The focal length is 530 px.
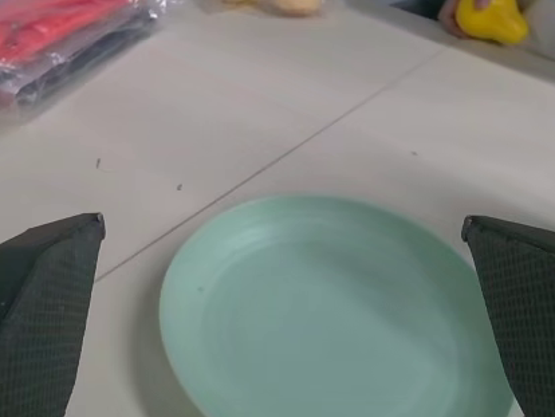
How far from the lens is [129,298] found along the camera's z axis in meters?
0.29

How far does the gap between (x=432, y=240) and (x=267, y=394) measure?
0.14 meters

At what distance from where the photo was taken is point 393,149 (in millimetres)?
461

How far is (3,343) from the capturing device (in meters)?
0.06

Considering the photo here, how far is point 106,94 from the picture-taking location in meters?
0.47

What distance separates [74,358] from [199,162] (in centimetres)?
32.7

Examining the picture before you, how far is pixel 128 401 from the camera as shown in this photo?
24.7cm

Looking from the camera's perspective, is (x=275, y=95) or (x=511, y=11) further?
(x=511, y=11)

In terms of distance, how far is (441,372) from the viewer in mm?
282

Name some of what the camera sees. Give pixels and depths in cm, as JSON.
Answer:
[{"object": "fruit", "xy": [491, 14], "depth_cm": 67.0}]

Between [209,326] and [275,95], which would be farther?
[275,95]

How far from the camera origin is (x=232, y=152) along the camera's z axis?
1.391ft

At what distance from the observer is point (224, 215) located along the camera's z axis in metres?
0.33

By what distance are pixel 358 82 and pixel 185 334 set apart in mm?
366

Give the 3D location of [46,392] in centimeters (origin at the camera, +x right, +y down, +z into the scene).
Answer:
(-3.2, 2.6, 7.3)

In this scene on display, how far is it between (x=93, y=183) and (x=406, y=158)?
9.99 inches

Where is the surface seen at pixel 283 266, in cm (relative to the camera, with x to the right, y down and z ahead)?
(0.4, 3.5, 32.7)

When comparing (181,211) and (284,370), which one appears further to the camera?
(181,211)
